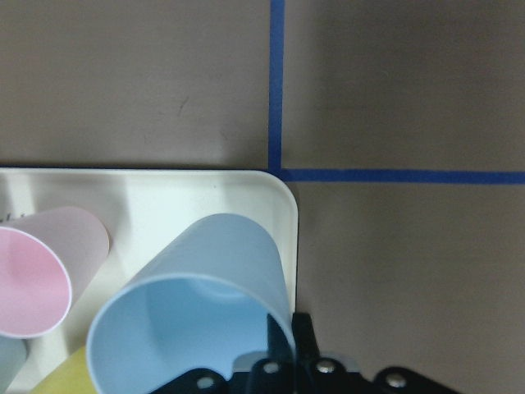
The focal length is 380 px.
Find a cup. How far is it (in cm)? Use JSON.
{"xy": [194, 311], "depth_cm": 19.9}
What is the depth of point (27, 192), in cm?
30.3
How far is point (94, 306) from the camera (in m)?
0.33
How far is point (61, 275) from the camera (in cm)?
29.9
